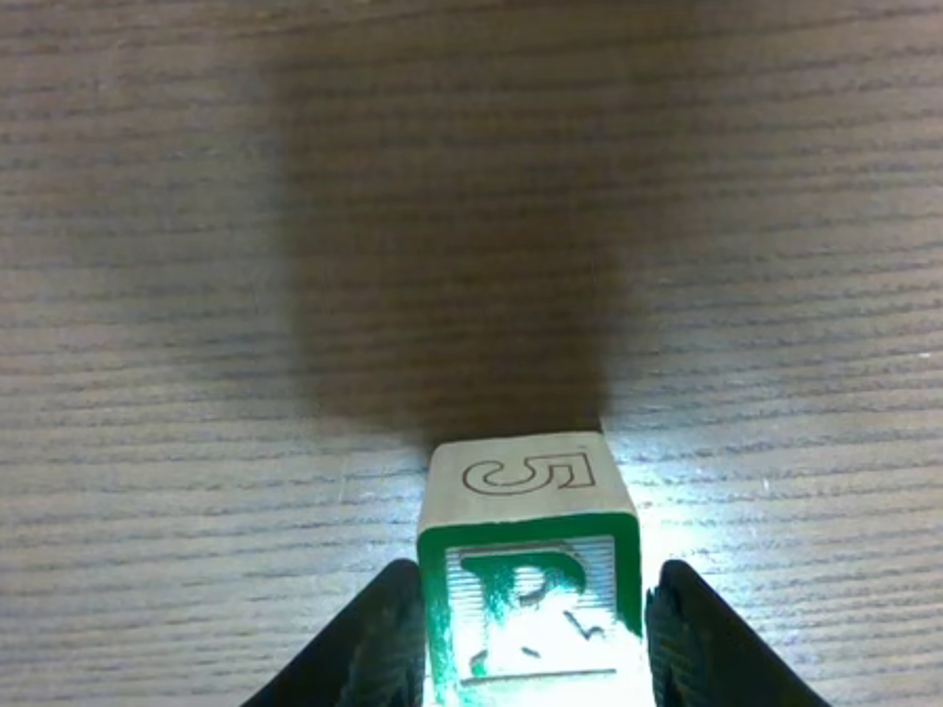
Query: Before I do anything, I need to know how wide the green-faced cube is.
Result: 0.028 metres
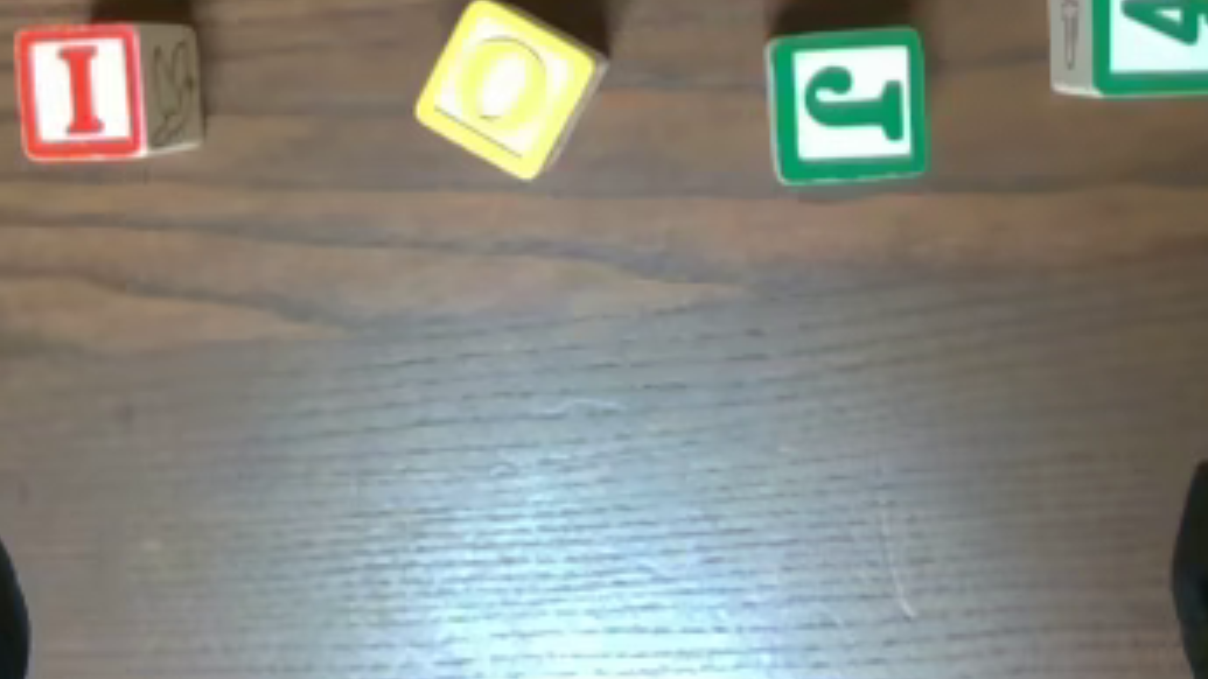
Query: Before I do anything, I need to know how wide the yellow-faced cube at 516,75 is.
Result: 0.030 metres
